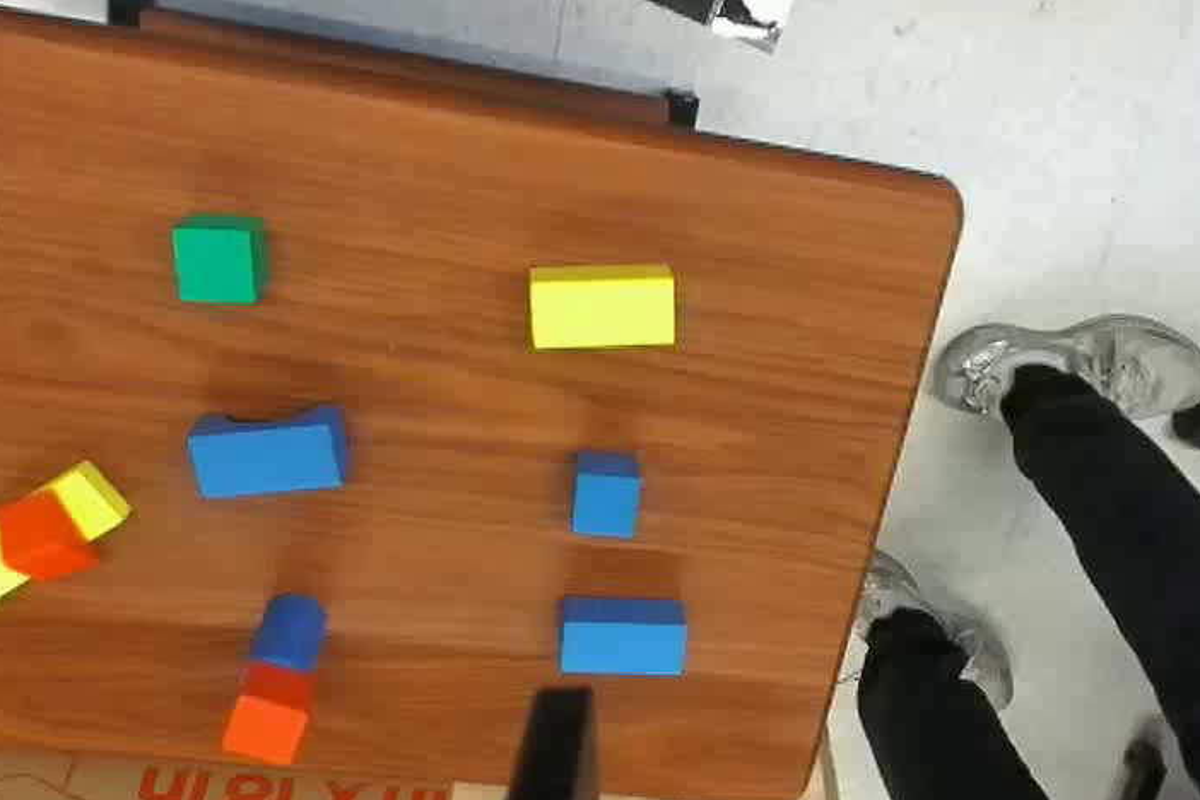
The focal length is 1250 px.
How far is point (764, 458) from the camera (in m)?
0.590
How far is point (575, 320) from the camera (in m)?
0.524
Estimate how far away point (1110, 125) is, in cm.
125.7
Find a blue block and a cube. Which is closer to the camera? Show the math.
Blue block: pixel (626, 635), depth ≈ 59.2 cm
Cube: pixel (223, 267), depth ≈ 49.5 cm
Depths: 49.5 < 59.2
Answer: cube
